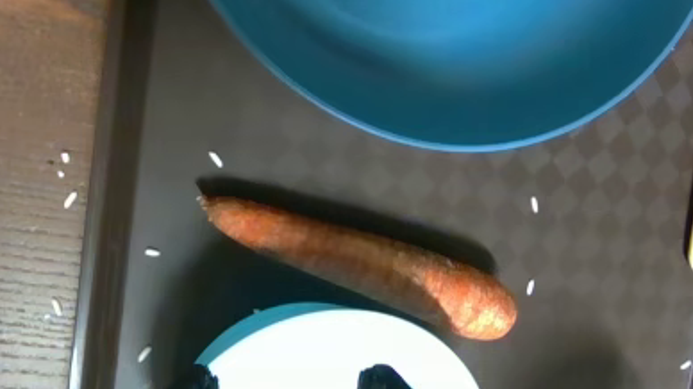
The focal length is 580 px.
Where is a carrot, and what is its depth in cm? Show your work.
Position in the image: (408, 277)
Endpoints: (203, 196), (515, 321)
Apparent size = sqrt((515 - 203)^2 + (321 - 196)^2) = 336 px
Actual size ≈ 13.0 cm
Depth = focal length * actual size / apparent size = 580 * 13.0 / 336 = 22.4 cm
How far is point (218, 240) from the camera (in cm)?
21.7
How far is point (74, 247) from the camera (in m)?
0.208
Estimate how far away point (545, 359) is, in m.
0.258
